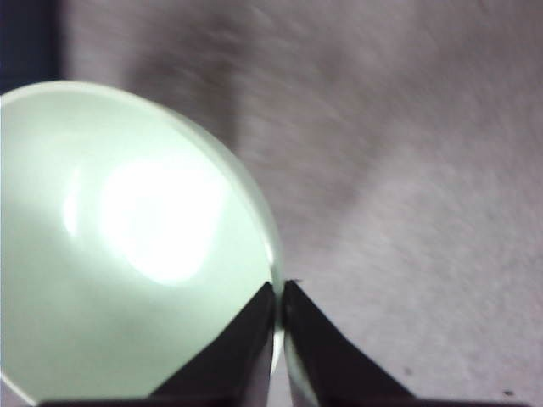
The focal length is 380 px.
* **real distance point x=528, y=128 to point x=526, y=254:** 61 mm
* **distant one of point x=298, y=351, point x=528, y=128:** point x=528, y=128
* **camera depth of point x=178, y=47:** 193 mm
